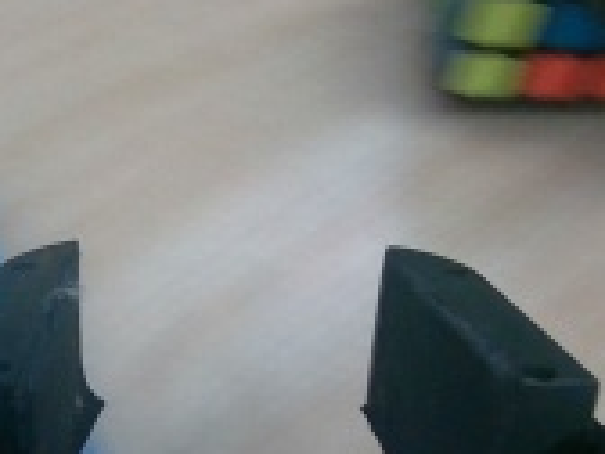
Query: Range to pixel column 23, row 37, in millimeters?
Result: 265
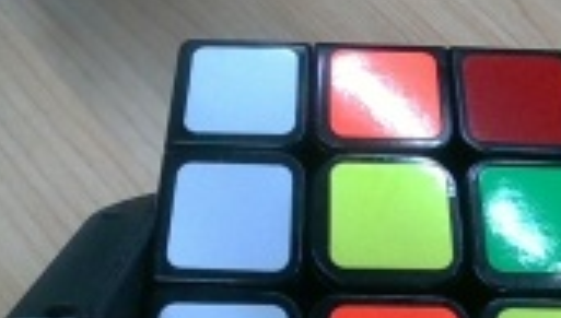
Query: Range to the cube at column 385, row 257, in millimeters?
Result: 73
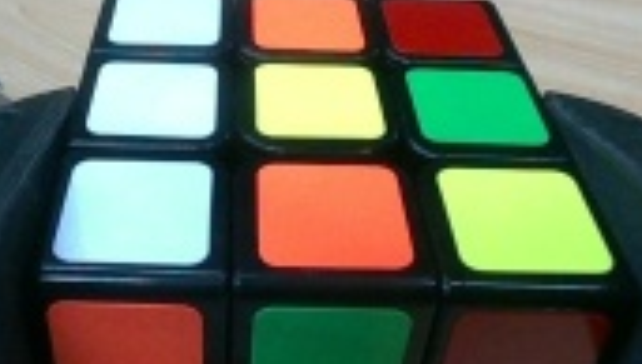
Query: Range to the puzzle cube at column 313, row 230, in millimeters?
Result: 72
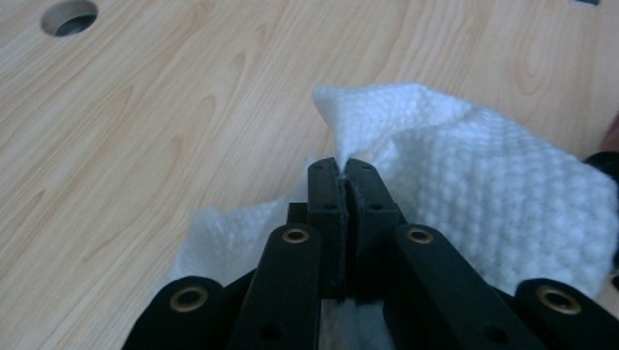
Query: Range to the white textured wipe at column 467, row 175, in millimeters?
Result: 100
